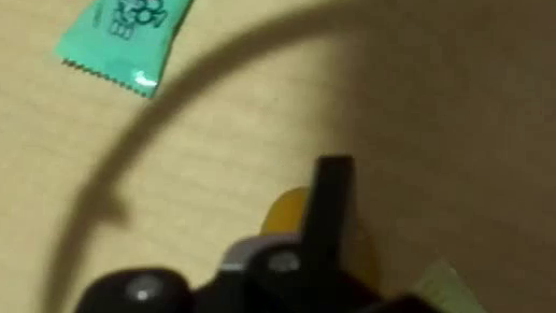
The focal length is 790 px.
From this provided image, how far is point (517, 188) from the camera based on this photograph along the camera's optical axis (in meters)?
0.232

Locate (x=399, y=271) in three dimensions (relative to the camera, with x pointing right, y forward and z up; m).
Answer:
(0.037, 0.240, -0.035)

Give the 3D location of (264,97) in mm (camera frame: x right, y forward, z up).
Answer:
(-4, 265, 20)

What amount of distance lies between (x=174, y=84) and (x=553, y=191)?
0.428 feet

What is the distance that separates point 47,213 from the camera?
28.2cm

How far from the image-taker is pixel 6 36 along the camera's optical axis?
30.0cm

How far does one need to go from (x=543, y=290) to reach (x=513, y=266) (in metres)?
0.011

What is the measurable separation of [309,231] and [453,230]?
0.121 m

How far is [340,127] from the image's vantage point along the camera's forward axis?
25.4 centimetres

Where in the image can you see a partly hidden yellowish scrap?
(461,303)

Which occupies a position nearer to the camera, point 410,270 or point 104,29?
point 410,270

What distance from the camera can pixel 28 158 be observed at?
0.288m

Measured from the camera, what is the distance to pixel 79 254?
0.275 meters

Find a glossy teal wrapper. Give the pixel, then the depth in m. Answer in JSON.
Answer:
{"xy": [139, 1], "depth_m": 0.272}

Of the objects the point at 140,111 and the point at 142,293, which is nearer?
the point at 142,293

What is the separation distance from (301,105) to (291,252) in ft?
0.473

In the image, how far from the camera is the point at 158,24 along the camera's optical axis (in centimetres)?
27.2

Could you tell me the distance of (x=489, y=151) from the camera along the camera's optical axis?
237 mm

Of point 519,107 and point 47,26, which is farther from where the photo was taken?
point 47,26
